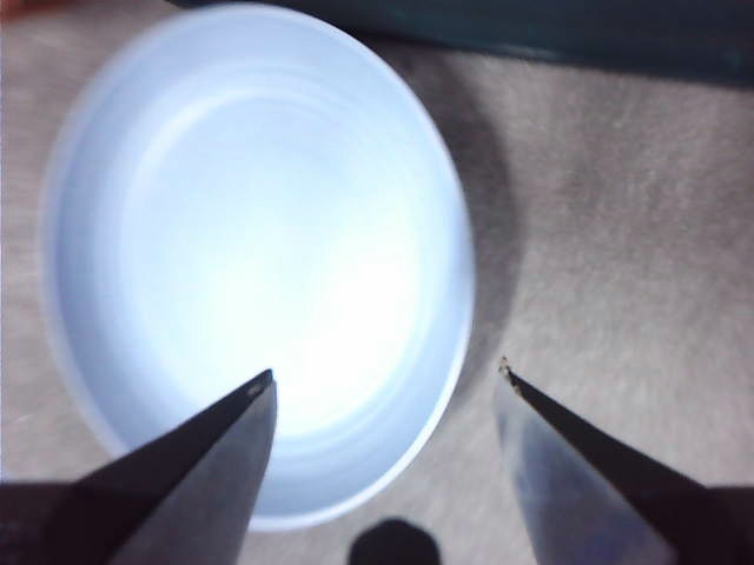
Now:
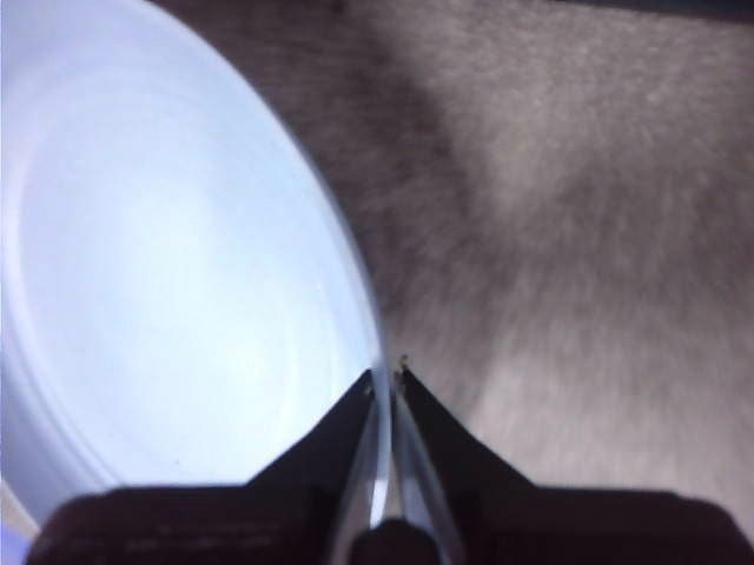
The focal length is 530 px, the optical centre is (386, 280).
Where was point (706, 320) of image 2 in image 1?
[660, 272]
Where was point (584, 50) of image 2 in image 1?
[573, 95]
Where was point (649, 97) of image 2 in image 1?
[615, 124]
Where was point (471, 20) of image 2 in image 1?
[498, 76]
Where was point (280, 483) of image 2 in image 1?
on the gripper
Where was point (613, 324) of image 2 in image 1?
[597, 279]
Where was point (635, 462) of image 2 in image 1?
[617, 383]
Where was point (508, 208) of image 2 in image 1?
[523, 200]
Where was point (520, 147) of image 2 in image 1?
[531, 158]
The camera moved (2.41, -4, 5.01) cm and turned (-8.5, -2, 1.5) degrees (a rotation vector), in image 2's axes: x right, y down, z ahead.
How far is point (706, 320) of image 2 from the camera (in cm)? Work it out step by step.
Match in image 1: (660, 272)
Lens distortion: small
Without the rotation = (660, 272) rotated by (8.5, 2, -1.5) degrees = (687, 184)
Parallax in y = 184 − 320 = -136 px
Pixels from centre = 184 − 280 = -96 px
Depth = (focal length × move down − pixels from centre × move ahead) / parallax = (530 × (-4) − (-96) × 5.01) / (-136) = (-2120 − (-480.96)) / (-136) = -1639.04 / (-136) = 12.1 cm
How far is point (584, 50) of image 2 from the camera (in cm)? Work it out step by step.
Match in image 1: (573, 95)
Lens distortion: small
Without the rotation = (573, 95) rotated by (8.5, 2, -1.5) degrees = (601, -8)
Parallax in y = -8 − 50 = -58 px
Pixels from centre = -8 − 280 = -288 px
Depth = (focal length × move down − pixels from centre × move ahead) / parallax = (530 × (-4) − (-288) × 5.01) / (-58) = (-2120 − (-1442.88)) / (-58) = -677.12 / (-58) = 11.7 cm
